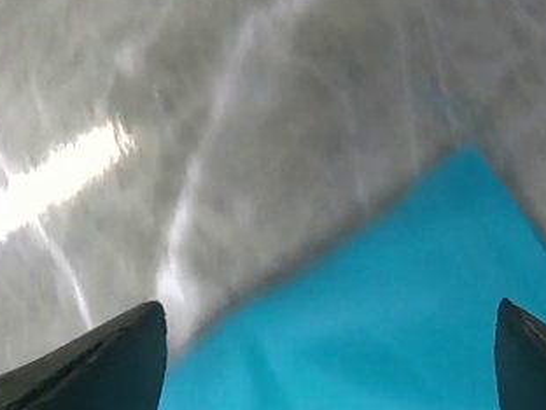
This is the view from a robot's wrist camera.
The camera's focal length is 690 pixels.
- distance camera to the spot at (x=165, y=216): 0.203 m
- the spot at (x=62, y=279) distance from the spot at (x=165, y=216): 0.035 m
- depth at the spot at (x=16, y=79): 0.194 m
